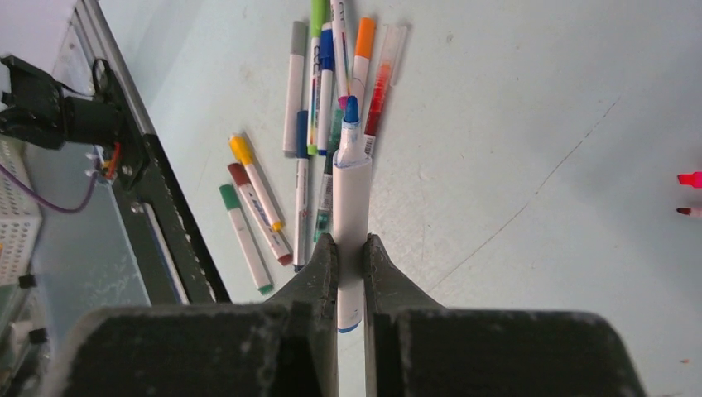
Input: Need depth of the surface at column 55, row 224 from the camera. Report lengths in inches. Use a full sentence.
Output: The camera sees the surface at column 55, row 224 at a depth of 26.4 in.
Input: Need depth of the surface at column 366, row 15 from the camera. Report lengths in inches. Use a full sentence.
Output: Along the camera's viewing axis, the surface at column 366, row 15 is 11.2 in out.
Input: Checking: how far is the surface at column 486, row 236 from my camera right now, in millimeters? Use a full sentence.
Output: In this image, the depth of the surface at column 486, row 236 is roughly 230 mm.
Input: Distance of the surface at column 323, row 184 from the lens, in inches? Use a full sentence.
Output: The surface at column 323, row 184 has a depth from the camera of 11.7 in.
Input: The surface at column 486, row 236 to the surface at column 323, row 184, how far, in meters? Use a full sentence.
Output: As the crow flies, the surface at column 486, row 236 to the surface at column 323, row 184 is 0.134 m.
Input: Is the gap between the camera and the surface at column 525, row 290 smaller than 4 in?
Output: No
